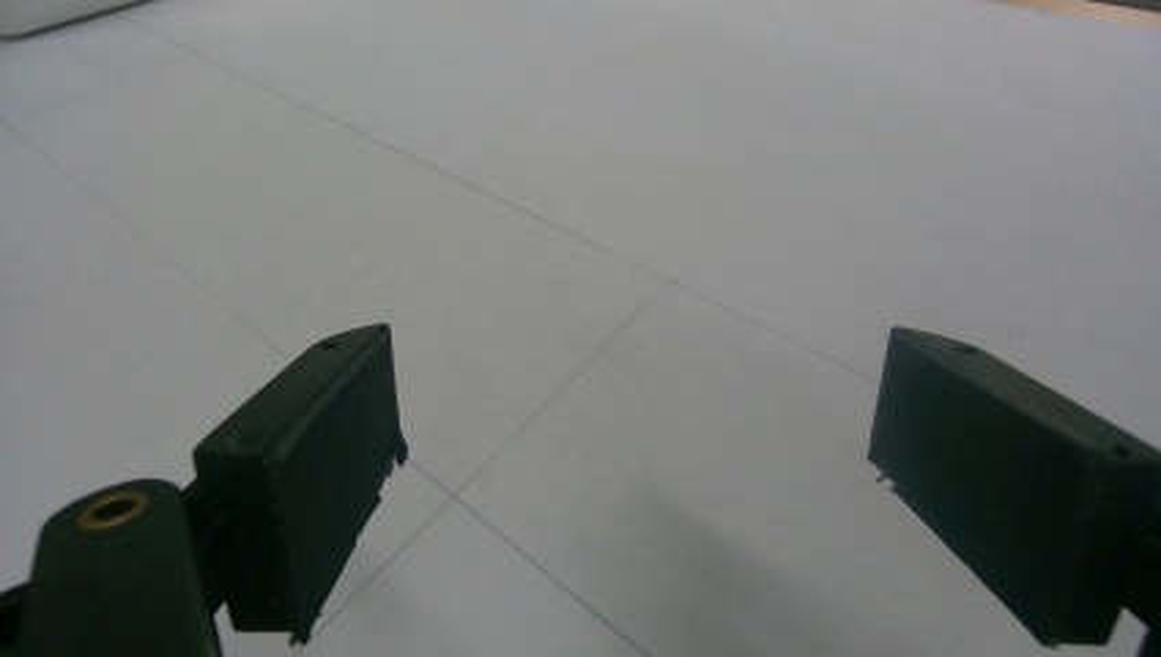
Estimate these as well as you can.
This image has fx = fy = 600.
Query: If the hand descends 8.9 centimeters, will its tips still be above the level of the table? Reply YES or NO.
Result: NO
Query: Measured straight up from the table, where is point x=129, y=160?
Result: 0.0 centimeters
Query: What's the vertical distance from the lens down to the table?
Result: 13.0 centimeters
